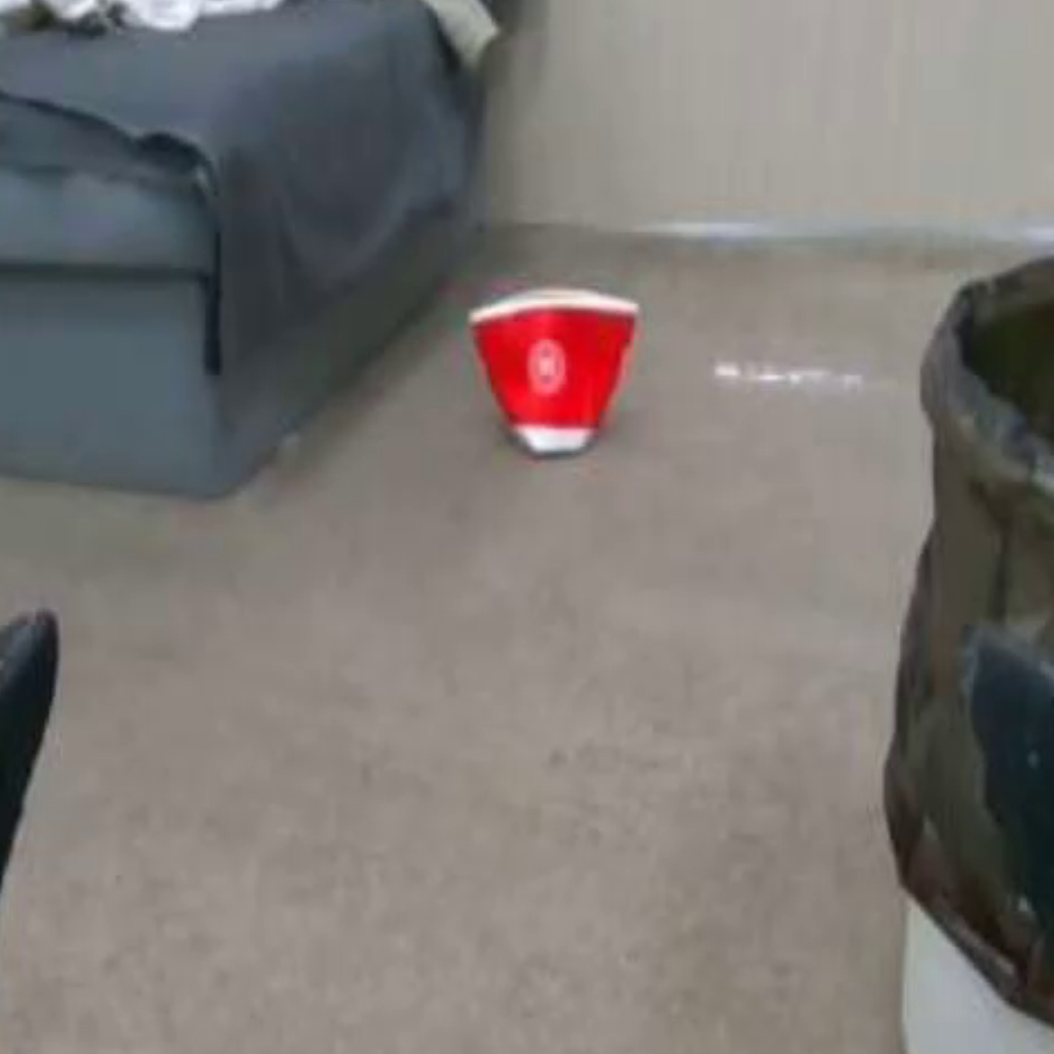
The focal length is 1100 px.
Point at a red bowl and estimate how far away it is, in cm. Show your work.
Position in the image: (552, 345)
Edge pixels: (487, 371), (624, 371)
Size in the image = 624 − 487 = 137 px
Physical size ≈ 12.5 cm
Distance = focal length × physical size ÷ size in the image = 1100 × 12.5 ÷ 137 = 100.4 cm
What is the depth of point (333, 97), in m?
1.02
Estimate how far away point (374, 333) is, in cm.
122.4
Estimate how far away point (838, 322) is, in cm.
121.6
